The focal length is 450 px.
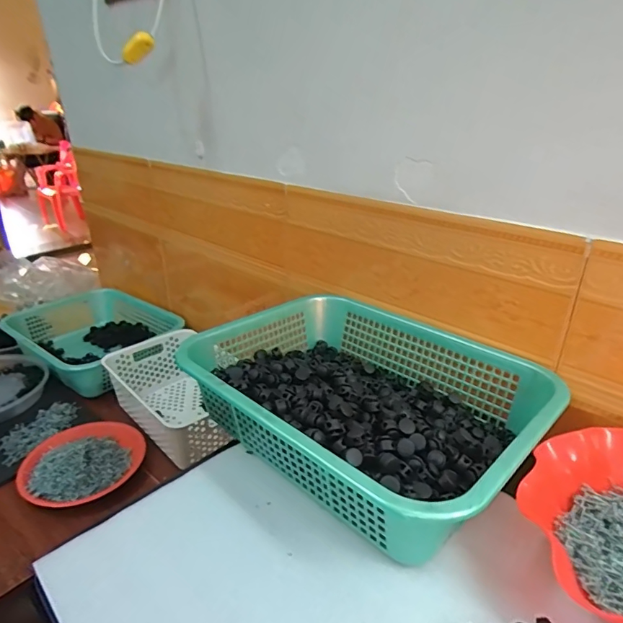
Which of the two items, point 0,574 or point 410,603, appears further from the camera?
point 0,574

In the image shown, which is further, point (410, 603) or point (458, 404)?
point (458, 404)

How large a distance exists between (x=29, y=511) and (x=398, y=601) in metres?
0.645

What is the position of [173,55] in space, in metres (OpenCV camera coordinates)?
(-0.267, -0.496, 0.877)

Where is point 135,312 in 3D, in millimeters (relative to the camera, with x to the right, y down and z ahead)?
(-491, 3, 1261)

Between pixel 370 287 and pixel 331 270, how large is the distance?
79 millimetres

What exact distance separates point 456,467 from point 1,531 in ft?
2.351

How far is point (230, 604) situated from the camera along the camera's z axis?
1.219 feet

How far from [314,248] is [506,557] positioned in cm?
50.4

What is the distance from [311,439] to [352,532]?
0.349ft

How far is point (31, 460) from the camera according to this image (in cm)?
78.4

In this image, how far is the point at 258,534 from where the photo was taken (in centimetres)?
43.1

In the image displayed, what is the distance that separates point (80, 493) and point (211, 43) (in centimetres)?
78.1

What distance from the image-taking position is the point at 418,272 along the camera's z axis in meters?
0.626

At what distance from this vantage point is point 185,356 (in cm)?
53.0

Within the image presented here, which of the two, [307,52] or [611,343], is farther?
[307,52]

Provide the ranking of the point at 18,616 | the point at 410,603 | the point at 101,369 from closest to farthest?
the point at 410,603
the point at 101,369
the point at 18,616

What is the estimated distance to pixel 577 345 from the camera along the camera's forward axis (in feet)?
1.651

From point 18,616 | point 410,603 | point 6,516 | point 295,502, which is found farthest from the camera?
point 18,616

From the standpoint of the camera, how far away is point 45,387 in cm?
97.2

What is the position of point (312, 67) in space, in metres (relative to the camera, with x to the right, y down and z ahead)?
(0.002, -0.435, 0.808)

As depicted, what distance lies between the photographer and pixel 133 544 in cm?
41.7

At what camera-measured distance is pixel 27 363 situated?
1070mm
